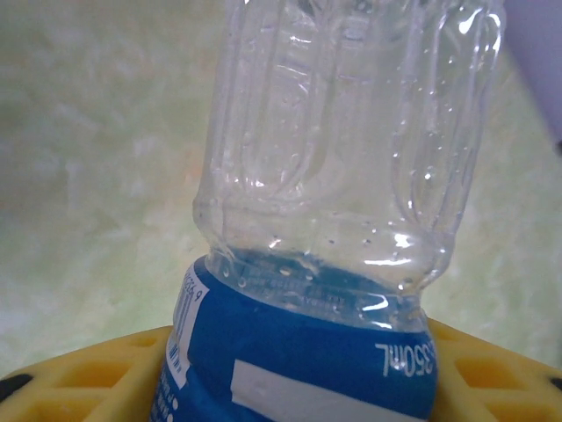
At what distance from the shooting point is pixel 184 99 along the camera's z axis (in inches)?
9.39

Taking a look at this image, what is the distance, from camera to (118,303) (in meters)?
0.19

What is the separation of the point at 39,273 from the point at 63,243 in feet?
0.06

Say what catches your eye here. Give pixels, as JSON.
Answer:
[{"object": "clear plastic bottle", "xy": [342, 150]}]

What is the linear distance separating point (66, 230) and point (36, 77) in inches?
3.58

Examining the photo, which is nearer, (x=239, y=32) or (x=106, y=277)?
(x=106, y=277)

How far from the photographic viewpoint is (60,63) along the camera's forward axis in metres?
0.20

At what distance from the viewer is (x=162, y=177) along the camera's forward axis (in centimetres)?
22.0

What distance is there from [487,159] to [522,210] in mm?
82

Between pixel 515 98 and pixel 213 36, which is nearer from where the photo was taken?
pixel 213 36

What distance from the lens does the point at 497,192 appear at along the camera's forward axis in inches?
15.84

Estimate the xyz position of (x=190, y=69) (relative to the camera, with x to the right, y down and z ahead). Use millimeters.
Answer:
(-65, -101, 245)

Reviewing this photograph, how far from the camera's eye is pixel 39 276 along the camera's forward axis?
17.9cm

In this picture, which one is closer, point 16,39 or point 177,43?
point 16,39

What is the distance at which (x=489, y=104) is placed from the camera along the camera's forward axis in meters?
0.44

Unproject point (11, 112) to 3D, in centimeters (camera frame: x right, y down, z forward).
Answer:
(-14.8, -5.4, 18.8)

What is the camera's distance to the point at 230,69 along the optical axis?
263 mm

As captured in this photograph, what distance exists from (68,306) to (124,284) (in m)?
0.03
